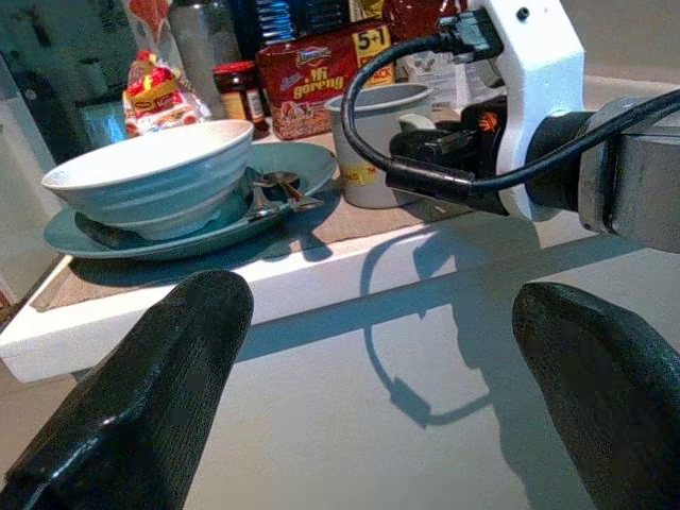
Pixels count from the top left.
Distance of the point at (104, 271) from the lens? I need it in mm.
Seen from the camera, the point at (104, 271) lies at a depth of 303 mm.
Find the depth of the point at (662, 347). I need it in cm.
The point at (662, 347) is at a depth of 6.8 cm.
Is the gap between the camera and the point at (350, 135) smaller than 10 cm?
No
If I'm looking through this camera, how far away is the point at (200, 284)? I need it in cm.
From the lens, the point at (200, 284) is about 8.6 cm away.
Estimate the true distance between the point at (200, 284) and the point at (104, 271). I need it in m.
The Euclidean distance from the point at (200, 284) to the point at (104, 271) measures 0.259 m.
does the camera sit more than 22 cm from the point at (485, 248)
Yes
